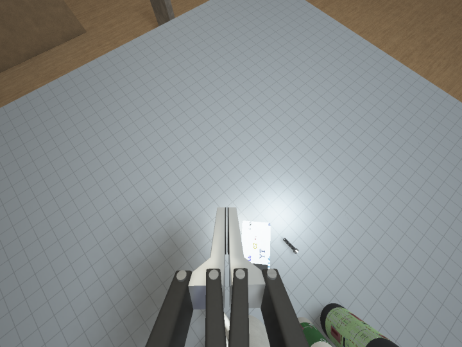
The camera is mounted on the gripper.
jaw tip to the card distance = 205mm
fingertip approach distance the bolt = 97mm
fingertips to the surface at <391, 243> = 310mm to the right, 171mm down, 103mm forward
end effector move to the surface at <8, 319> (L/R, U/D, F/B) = 357mm to the left, 240mm down, 30mm forward
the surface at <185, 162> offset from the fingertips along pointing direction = 224mm
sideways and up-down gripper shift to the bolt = 116mm to the right, 167mm down
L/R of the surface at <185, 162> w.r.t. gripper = left
